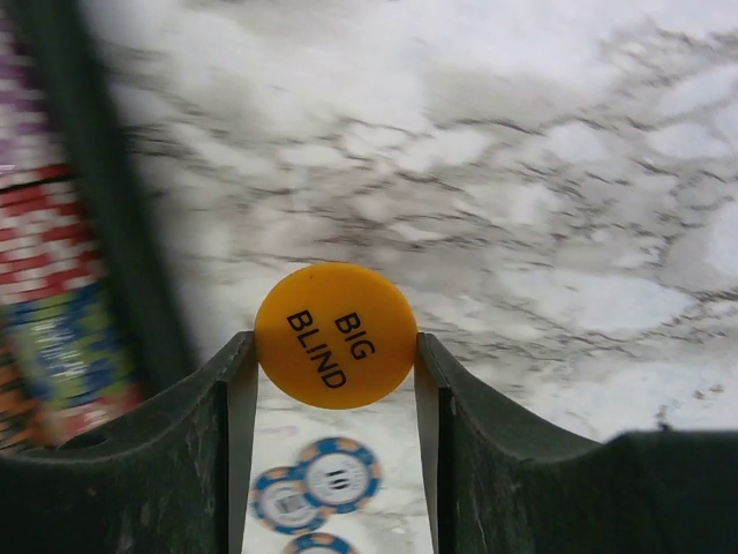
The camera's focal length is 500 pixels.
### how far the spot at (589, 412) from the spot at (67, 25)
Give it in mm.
244

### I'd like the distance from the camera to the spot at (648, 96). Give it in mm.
175

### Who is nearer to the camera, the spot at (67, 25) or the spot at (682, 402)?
spot at (67, 25)

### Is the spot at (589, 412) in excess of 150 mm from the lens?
yep

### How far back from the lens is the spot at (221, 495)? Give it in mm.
96

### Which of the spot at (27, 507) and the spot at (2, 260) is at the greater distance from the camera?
spot at (2, 260)

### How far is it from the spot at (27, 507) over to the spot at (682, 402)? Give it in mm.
238

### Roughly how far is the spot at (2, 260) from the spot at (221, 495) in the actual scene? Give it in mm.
117

